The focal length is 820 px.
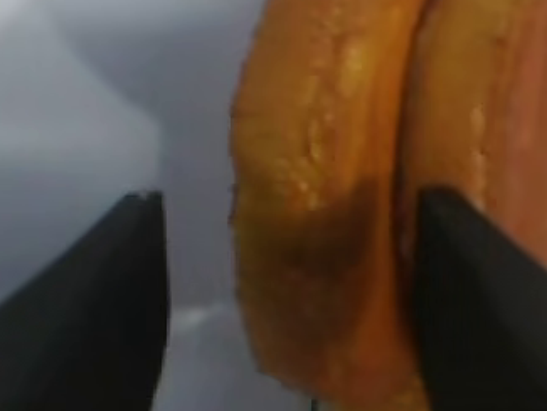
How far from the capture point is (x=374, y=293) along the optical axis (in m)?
0.135

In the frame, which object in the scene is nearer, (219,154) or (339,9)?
(339,9)

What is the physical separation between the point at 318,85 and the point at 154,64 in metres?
0.095

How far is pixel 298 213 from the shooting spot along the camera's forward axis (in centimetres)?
12.1

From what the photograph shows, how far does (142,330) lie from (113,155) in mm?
111

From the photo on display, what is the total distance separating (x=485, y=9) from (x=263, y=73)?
0.039m

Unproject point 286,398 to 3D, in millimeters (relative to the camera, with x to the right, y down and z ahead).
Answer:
(4, 53, 240)

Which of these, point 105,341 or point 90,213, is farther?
point 90,213

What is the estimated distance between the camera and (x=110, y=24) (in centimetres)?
19.9

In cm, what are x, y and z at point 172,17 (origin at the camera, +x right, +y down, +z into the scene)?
(-2.5, -4.6, 19.9)

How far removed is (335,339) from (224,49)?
93 mm

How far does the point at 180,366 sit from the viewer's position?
9.19 inches

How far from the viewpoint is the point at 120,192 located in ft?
0.704

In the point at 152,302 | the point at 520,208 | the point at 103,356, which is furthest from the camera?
the point at 520,208

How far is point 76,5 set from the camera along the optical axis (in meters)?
0.196

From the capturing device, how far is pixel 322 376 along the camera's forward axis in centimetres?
14.0

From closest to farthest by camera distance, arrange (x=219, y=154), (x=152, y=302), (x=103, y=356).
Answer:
(x=103, y=356), (x=152, y=302), (x=219, y=154)

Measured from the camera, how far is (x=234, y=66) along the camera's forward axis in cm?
20.5

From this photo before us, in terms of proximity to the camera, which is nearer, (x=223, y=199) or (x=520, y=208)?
(x=520, y=208)

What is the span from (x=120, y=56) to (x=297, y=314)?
9.8cm

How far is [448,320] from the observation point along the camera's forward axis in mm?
105

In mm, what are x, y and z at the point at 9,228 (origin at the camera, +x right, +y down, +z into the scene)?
(-68, 5, 215)
